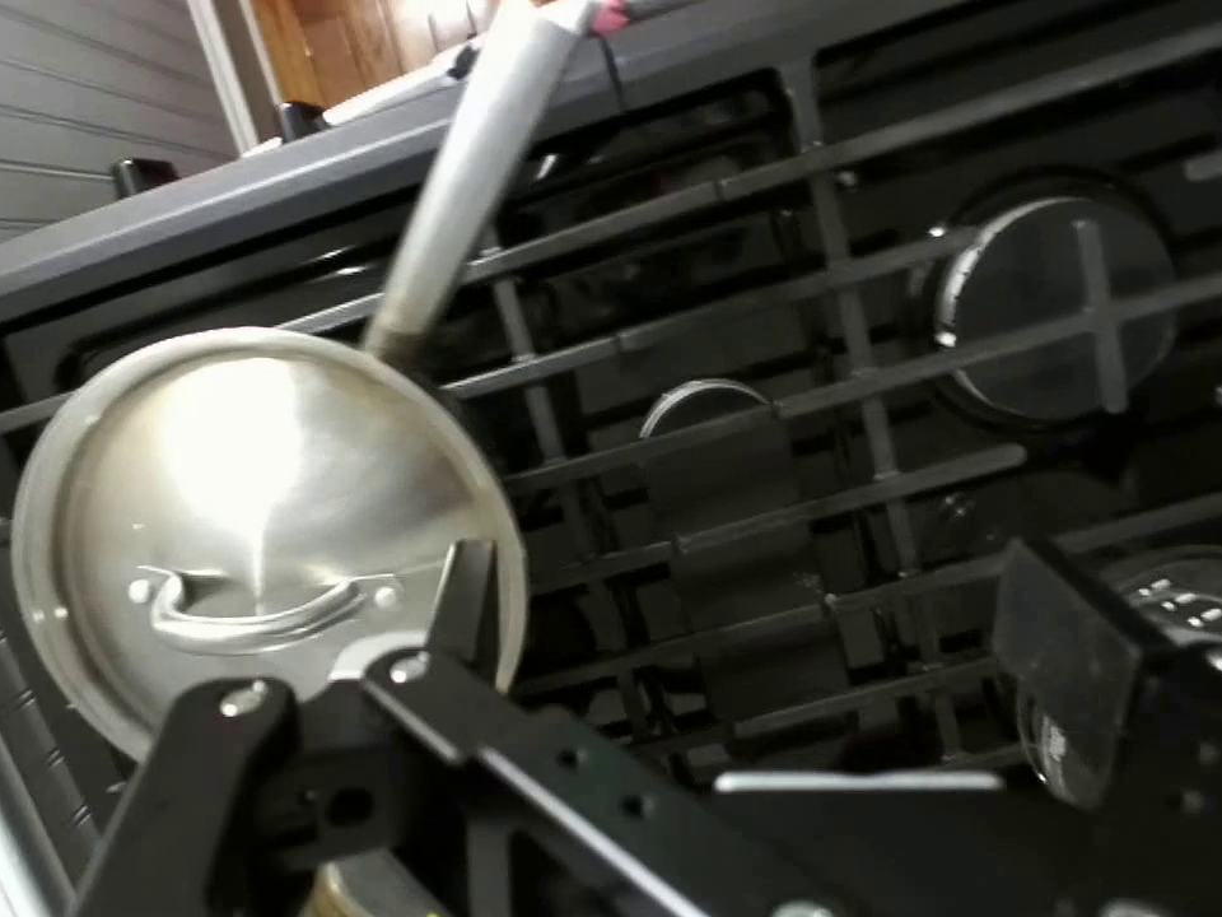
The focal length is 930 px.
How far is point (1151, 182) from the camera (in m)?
0.45
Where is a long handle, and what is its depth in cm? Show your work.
Position in the image: (532, 40)
Edge pixels: (437, 153), (505, 188)
Apparent size = sqrt((505 - 437)**2 + (188 - 153)**2) = 76 px
True size ~ 2.6 cm
Distance = focal length * true size / apparent size = 930 * 2.6 / 76 = 31.8 cm
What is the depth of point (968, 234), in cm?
43.0
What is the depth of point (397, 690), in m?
0.11
